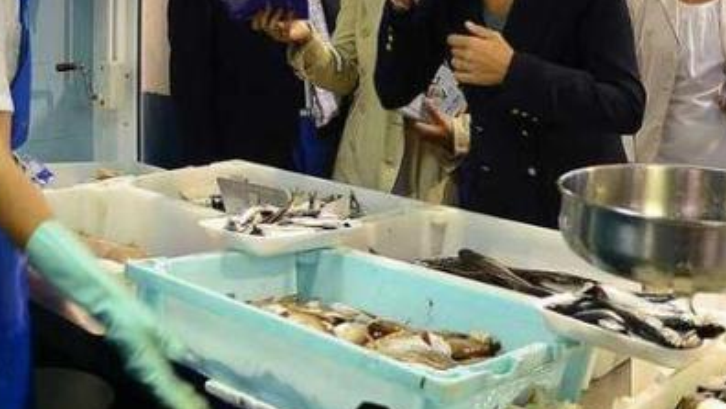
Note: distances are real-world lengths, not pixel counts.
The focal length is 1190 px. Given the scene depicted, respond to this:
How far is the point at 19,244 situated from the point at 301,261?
61cm

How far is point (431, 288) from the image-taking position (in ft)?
7.83

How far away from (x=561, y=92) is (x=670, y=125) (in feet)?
4.44

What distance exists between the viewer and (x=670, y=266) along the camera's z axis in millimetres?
1590

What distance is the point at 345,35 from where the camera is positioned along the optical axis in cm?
360

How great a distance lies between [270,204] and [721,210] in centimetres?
121

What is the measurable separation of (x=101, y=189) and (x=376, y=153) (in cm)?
81

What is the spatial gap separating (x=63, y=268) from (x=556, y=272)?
104 cm

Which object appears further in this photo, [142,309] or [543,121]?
[543,121]

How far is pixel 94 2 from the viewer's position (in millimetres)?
4642

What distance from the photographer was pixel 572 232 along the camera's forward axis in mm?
1733

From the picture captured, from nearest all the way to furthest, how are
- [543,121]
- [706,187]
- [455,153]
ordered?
[706,187] < [543,121] < [455,153]

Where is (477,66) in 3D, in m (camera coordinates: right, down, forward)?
(0.25, -0.30, 2.57)

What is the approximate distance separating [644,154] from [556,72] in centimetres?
132

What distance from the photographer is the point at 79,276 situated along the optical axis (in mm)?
2161

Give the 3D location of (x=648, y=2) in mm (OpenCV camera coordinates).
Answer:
(926, -654, 3802)

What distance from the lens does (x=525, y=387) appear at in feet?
6.43

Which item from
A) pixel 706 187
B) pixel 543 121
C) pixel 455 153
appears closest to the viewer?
pixel 706 187

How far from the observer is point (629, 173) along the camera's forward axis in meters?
1.97

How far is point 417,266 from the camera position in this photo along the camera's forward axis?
247 cm

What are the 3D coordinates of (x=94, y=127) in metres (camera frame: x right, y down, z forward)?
(-1.08, -0.31, 4.81)

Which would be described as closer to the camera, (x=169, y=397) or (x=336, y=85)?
(x=169, y=397)

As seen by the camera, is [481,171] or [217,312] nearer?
[217,312]
